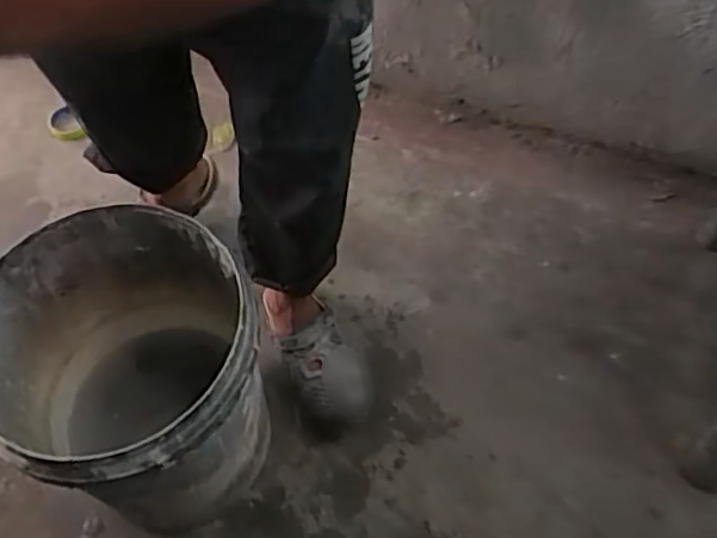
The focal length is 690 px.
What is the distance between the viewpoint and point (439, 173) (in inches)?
51.71

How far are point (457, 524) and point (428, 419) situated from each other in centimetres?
15.2

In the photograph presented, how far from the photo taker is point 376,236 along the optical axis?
4.093 feet

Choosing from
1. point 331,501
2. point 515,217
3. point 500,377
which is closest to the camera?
point 331,501

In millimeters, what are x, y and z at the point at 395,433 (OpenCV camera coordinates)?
(55, 247, 1049)

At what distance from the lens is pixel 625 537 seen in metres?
0.987

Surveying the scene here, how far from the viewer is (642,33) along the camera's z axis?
42.92 inches

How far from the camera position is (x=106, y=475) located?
654mm

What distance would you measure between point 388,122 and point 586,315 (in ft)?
1.667

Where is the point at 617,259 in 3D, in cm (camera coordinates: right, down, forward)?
(45.1, -1.8, 123.0)

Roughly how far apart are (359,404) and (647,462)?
422 mm

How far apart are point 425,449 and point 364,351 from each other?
0.178 metres

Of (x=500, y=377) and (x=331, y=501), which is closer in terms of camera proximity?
(x=331, y=501)

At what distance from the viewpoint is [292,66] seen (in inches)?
25.32

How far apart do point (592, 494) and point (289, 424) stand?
0.447m

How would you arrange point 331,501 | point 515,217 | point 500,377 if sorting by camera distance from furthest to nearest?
point 515,217 → point 500,377 → point 331,501

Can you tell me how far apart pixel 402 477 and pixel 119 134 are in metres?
0.631

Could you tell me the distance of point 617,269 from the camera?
122.4 centimetres

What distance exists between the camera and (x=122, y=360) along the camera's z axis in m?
1.011

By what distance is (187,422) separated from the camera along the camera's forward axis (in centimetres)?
66.6

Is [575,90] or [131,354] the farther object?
[575,90]

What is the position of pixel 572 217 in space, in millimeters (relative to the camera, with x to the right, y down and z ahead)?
(382, -93, 1254)

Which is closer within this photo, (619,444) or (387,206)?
(619,444)
